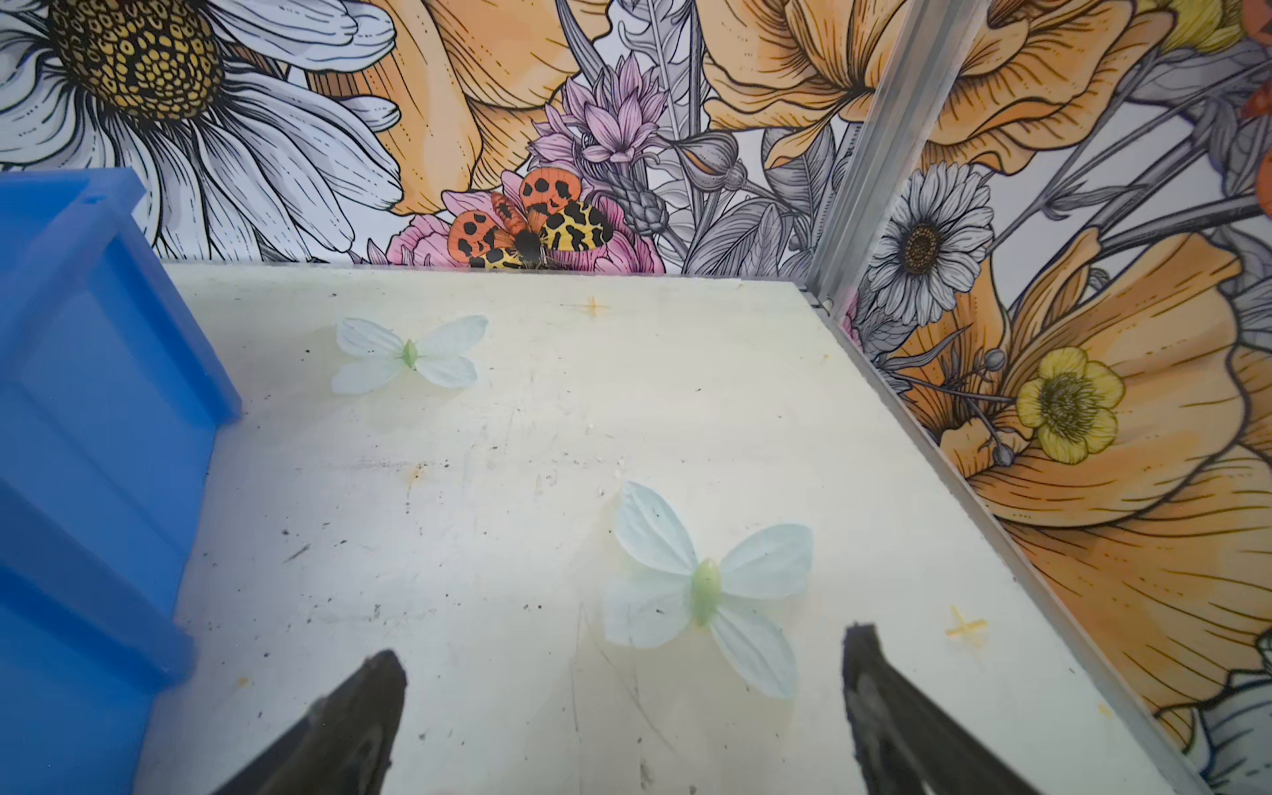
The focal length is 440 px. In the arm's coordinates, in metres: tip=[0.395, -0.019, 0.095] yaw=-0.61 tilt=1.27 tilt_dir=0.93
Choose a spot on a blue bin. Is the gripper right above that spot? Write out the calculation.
Blue bin: pixel (116, 390)
Where the gripper would land: (597, 771)
Offset right in the image ≈ -0.190 m
Offset up in the image ≈ 0.098 m
Image right, in the arm's axes = (cos(yaw), sin(yaw)) = (cos(-0.61), sin(-0.61)) = (0.820, -0.573)
Image up, in the arm's axes = (-sin(yaw), cos(yaw)) = (0.573, 0.820)
Move = offset right × image right + offset up × image up = -0.190 × (0.820, -0.573) + 0.098 × (0.573, 0.820) = (-0.100, 0.189) m
Target = tip + move = (0.395, -0.019) + (-0.100, 0.189) = (0.295, 0.170) m
Distance to move = √((-0.100)² + 0.189²) = 0.214 m
Lined up (within 0.02 m)? 0.214 ≥ 0.02, so no
